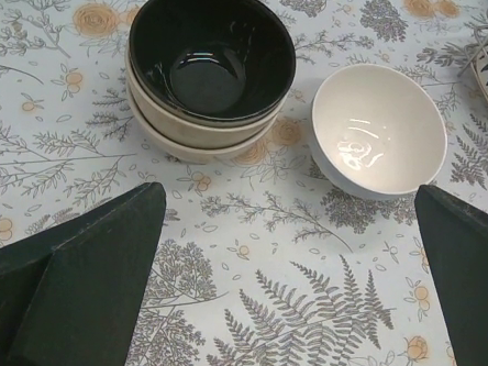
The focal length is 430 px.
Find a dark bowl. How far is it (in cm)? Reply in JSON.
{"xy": [210, 51], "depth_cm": 33.3}
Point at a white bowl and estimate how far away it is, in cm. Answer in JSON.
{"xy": [379, 141], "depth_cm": 38.8}
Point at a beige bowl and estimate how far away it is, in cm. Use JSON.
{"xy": [188, 133], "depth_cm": 28.2}
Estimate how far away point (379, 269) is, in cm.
36.5
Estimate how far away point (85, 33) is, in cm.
38.7
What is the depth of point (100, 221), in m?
0.105
